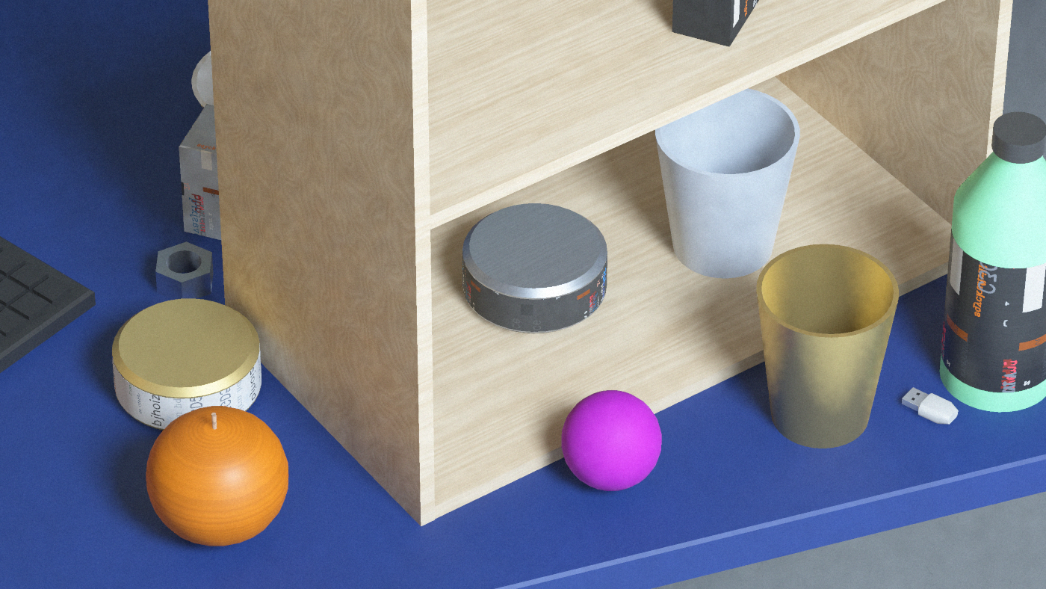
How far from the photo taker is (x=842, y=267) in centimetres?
256.9

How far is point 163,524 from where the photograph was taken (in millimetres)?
2529

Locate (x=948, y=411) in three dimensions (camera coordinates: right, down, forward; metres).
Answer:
(0.244, 0.067, 2.588)

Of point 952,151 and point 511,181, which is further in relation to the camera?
point 952,151

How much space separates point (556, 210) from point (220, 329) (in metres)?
0.217

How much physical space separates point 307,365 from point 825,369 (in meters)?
0.297

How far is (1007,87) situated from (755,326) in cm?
140.0

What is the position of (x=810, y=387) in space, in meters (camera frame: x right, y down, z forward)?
(0.162, 0.052, 2.539)

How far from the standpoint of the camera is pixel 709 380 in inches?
102.84

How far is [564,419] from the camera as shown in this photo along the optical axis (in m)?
2.581

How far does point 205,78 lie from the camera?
2802mm

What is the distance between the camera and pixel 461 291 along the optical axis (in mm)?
2665

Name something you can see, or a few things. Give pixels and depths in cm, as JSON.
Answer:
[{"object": "ball", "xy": [611, 440], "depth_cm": 251.2}, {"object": "bottle", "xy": [999, 274], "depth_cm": 253.3}]

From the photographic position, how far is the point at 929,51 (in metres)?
2.658

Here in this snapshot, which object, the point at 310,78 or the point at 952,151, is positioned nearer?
the point at 310,78

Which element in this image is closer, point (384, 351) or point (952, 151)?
point (384, 351)

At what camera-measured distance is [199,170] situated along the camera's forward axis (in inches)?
105.61

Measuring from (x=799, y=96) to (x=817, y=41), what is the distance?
11.99 inches
